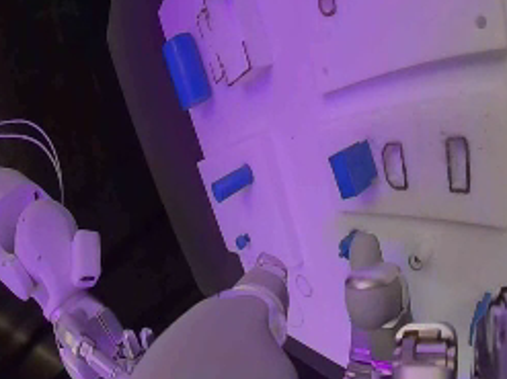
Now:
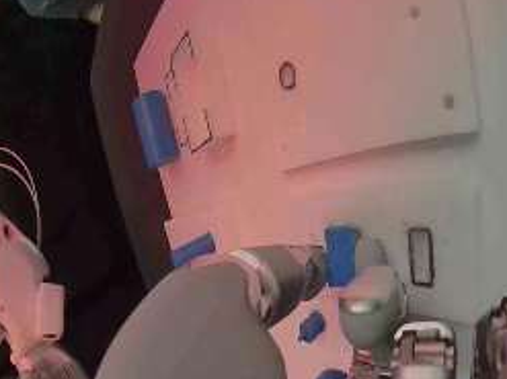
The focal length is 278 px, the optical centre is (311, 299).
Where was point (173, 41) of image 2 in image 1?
out of view
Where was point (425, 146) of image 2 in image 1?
[460, 63]
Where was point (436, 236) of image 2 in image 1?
[472, 144]
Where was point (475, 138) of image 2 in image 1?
[505, 54]
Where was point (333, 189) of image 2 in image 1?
[373, 107]
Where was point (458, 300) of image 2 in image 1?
[493, 207]
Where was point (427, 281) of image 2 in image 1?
[464, 188]
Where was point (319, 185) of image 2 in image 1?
[358, 105]
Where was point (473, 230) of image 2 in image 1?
[505, 138]
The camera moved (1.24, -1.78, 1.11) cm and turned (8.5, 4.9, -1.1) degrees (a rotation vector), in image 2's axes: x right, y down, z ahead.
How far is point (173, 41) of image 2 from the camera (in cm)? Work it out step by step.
Same point in image 1: out of view, so can't triangulate
Estimated depth: about 18.7 cm
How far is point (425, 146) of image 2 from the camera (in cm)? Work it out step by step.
Same point in image 1: (460, 63)
Lens distortion: too large to triangulate
Estimated depth: about 10.8 cm
